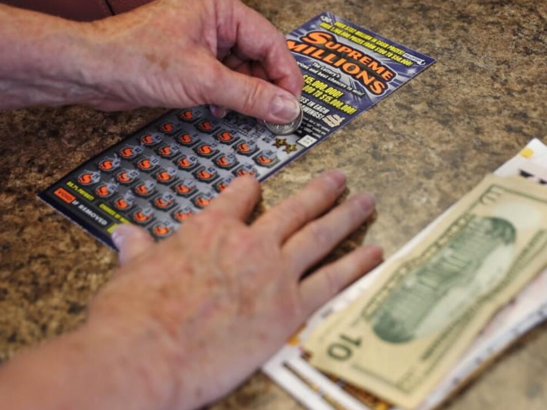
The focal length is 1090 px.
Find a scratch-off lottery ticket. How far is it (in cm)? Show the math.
Position in the image: (235, 139)
Endpoints: (69, 219), (408, 48)
Apparent size = √((408 - 69)² + (219 - 48)²) = 380 px
Actual size ≈ 23.3 cm
Distance from the camera = focal length × actual size / apparent size = 1090 × 23.3 / 380 = 66.8 cm
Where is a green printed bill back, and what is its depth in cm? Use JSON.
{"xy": [446, 289], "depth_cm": 57.7}
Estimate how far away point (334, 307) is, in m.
0.584
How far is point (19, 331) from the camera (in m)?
0.597
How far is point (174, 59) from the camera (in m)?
0.647
